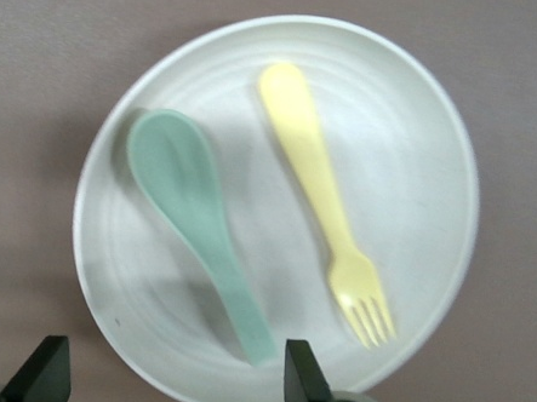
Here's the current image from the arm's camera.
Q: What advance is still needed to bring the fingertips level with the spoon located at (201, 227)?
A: 7.5 cm
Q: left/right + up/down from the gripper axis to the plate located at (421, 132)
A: right 12.4 cm; up 8.8 cm
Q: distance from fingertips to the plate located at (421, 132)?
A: 17.7 cm
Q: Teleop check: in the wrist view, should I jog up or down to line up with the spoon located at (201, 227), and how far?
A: up 4.1 cm
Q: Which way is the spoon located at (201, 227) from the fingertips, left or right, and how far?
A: right 0.8 cm
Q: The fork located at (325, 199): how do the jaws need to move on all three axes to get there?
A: right 7.2 cm; up 5.4 cm; forward 8.6 cm
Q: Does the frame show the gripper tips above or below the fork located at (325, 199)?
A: below
